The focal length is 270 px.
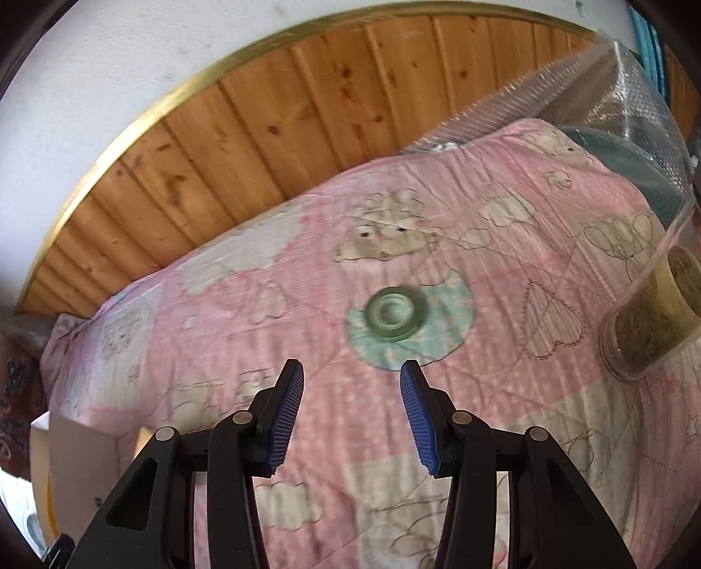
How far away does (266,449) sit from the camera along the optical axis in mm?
66

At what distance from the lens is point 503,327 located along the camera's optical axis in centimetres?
17.2

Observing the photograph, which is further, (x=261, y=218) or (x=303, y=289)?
(x=261, y=218)

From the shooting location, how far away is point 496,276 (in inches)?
7.68

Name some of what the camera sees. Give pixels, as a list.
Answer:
- green ring [397,314]
- tan lid [653,315]

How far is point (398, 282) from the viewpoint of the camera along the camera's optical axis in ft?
0.732

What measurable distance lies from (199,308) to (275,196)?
197 mm

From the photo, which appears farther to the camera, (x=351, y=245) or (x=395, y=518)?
(x=351, y=245)

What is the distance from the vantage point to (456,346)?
0.584 feet

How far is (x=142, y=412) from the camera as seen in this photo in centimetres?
24.3

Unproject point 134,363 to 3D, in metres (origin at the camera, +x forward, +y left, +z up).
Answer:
(0.293, 0.316, -0.099)

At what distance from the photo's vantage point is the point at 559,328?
6.06 inches

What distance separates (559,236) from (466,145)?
7.51 inches

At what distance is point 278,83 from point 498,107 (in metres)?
0.308

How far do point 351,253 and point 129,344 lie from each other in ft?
1.251

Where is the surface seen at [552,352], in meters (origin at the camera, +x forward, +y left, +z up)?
(0.148, -0.143, -0.040)

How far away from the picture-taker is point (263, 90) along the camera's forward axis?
0.253 m

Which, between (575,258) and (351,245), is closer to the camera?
(575,258)
